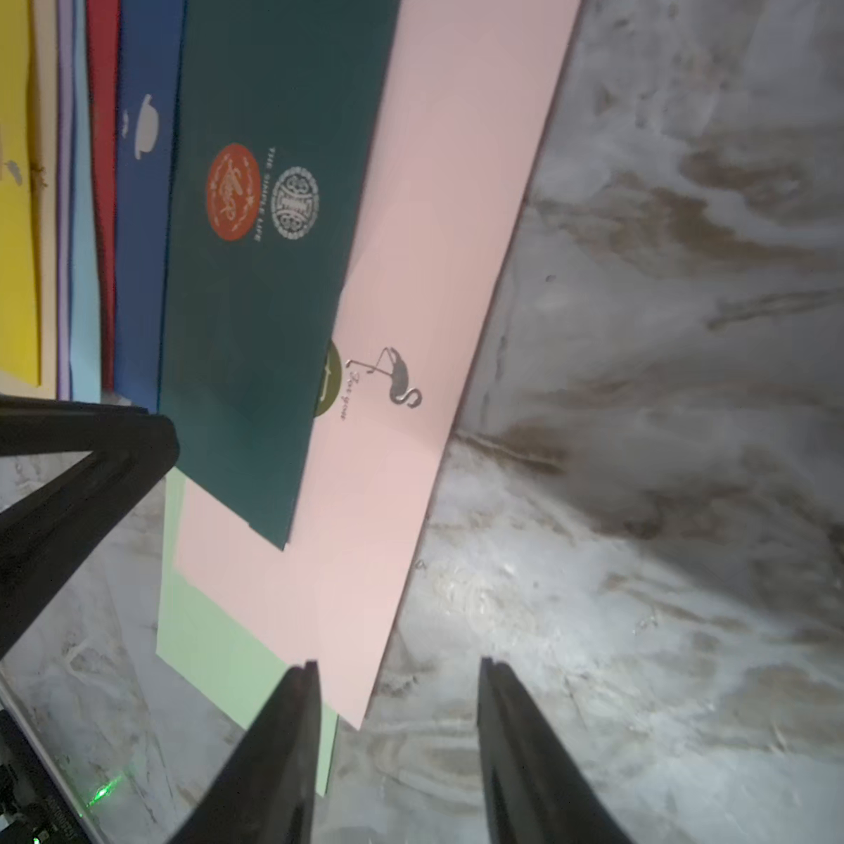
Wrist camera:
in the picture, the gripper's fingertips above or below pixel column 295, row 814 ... above
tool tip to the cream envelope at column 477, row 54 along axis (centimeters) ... 8.8
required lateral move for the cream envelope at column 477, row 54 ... right
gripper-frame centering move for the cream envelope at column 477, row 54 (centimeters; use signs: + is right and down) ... 1.9, -11.2
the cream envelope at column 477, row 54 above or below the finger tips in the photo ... above
